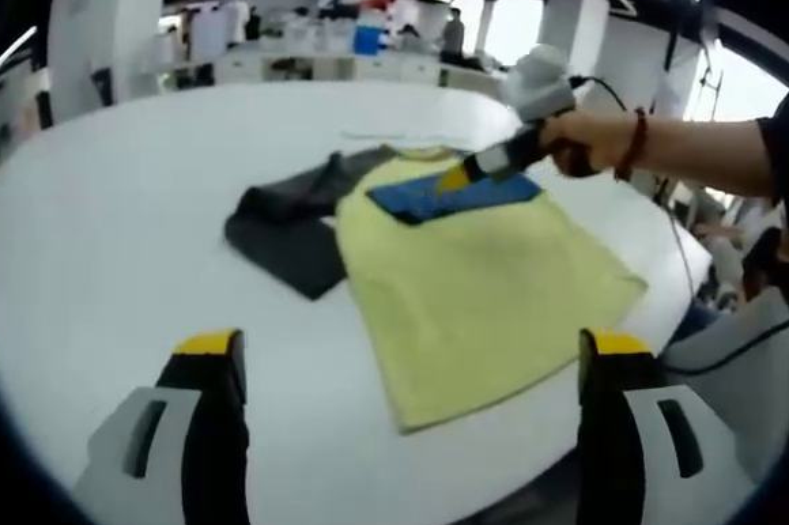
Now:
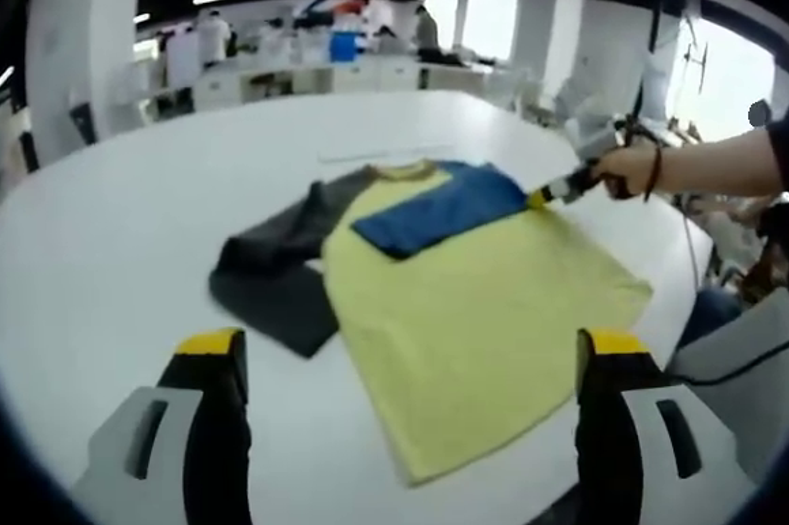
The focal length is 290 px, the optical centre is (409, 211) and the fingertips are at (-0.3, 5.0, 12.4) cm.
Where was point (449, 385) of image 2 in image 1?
[449, 341]
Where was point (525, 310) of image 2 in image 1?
[525, 284]
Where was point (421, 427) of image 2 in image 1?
[419, 377]
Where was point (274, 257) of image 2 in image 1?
[291, 210]
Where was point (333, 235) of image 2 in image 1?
[349, 199]
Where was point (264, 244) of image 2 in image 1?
[283, 197]
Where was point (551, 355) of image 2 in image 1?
[547, 327]
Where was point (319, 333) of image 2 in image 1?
[326, 280]
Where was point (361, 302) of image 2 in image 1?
[370, 258]
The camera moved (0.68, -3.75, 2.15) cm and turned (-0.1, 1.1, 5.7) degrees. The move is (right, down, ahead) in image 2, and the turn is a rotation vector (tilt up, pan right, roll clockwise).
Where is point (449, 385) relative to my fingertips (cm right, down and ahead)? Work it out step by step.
Same point in image 1: (449, 341)
Lens distortion: too large to triangulate
Estimated depth ≈ 20.2 cm
Right of the camera ≈ 3.3 cm
Down from the camera ≈ 14.1 cm
Offset = (right, down, depth) − fingertips = (3.3, 14.1, 20.2) − (-0.3, 5.0, 12.4) = (3.6, 9.1, 7.8) cm
Would closing now pinch that exact spot? no
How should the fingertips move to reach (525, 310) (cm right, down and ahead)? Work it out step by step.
Same point in image 1: (525, 284)
Lens distortion: too large to triangulate
Estimated depth ≈ 27.1 cm
Right of the camera ≈ 12.1 cm
Down from the camera ≈ 10.3 cm
Offset = (right, down, depth) − fingertips = (12.1, 10.3, 27.1) − (-0.3, 5.0, 12.4) = (12.4, 5.3, 14.7) cm
Would closing now pinch that exact spot? no
